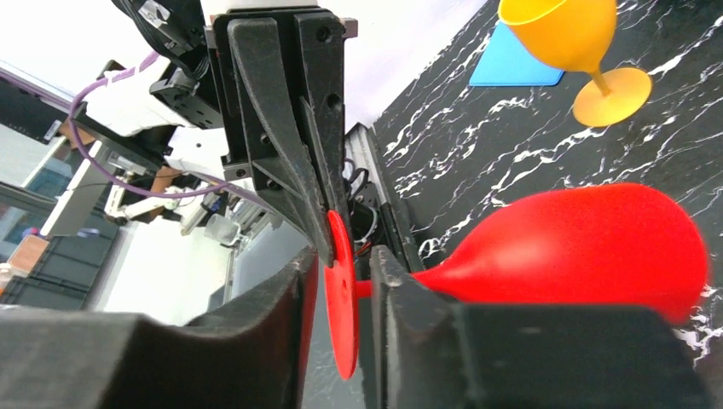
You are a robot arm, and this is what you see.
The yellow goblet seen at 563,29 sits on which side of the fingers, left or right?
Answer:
right
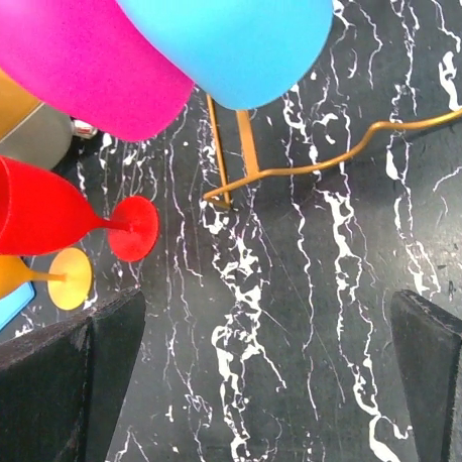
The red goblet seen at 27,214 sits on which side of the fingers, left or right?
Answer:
left
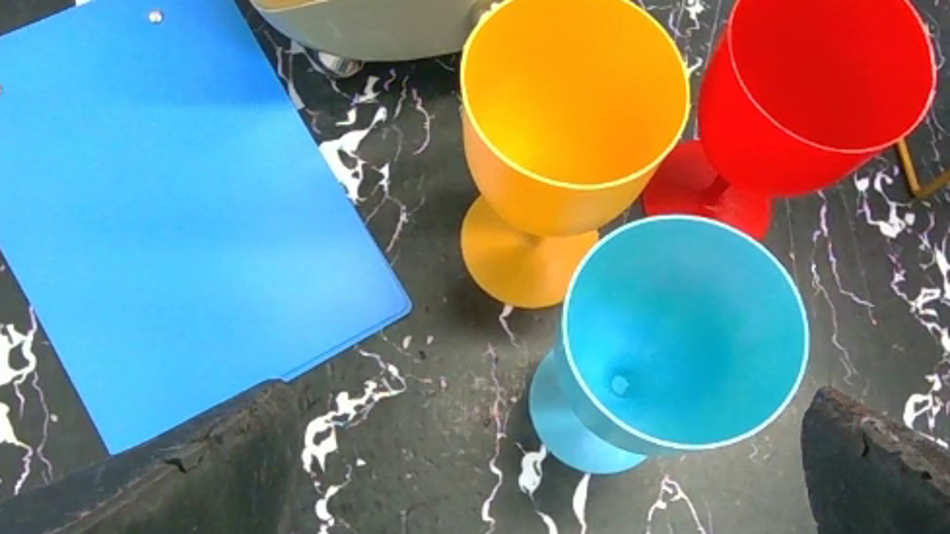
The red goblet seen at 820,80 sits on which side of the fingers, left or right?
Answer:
right
